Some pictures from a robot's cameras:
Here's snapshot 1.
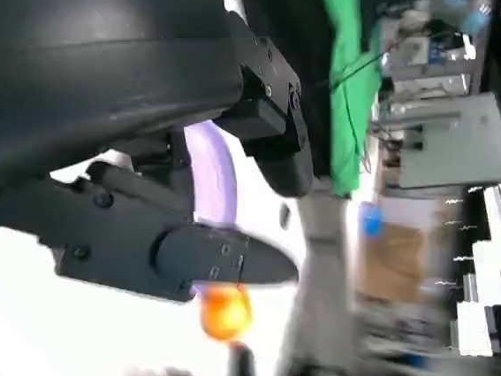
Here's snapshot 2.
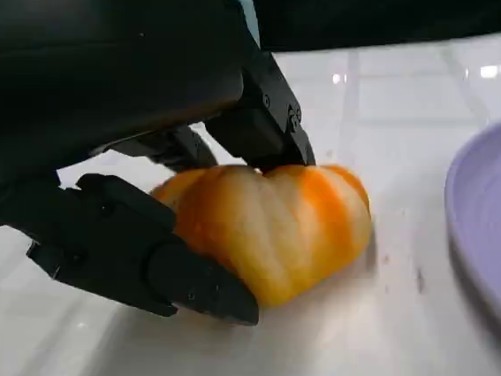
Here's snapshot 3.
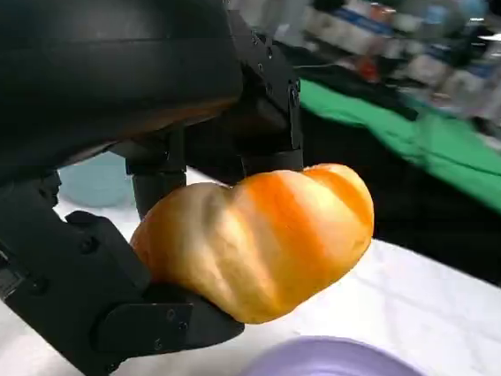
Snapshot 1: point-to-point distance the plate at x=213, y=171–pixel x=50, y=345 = 0.248 m.
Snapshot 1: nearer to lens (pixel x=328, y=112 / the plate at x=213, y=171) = The plate at x=213, y=171.
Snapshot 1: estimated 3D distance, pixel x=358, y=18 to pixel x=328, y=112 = 0.293 m.
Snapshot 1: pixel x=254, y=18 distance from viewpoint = 0.721 m.
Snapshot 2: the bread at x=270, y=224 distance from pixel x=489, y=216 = 0.106 m.
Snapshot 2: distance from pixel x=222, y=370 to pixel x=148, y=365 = 0.030 m.
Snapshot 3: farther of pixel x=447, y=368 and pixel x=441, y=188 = Pixel x=441, y=188.
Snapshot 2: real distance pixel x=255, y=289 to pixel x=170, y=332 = 0.051 m.
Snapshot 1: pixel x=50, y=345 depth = 0.237 m.
